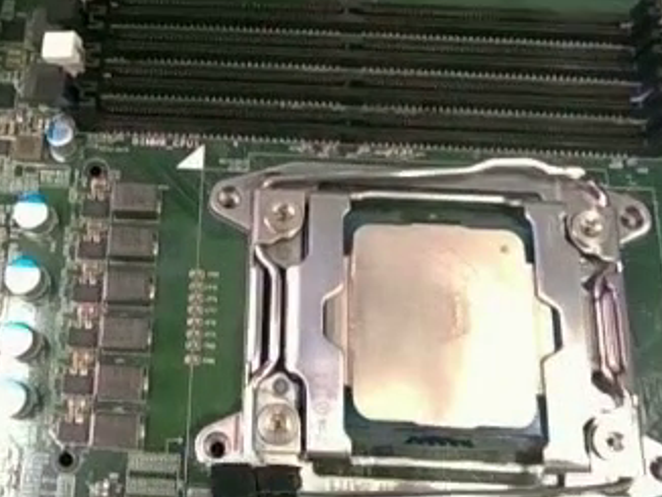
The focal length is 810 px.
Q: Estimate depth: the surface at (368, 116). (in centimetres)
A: The surface at (368, 116) is at a depth of 19.5cm.
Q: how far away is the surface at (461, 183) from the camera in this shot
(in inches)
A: The camera sees the surface at (461, 183) at a depth of 7.7in.
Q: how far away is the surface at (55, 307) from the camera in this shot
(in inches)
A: The estimated depth of the surface at (55, 307) from the camera is 6.9in.
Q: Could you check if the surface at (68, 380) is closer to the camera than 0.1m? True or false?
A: False
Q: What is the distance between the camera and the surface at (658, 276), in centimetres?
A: The surface at (658, 276) has a depth from the camera of 19.8cm.
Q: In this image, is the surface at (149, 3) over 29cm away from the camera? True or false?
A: False
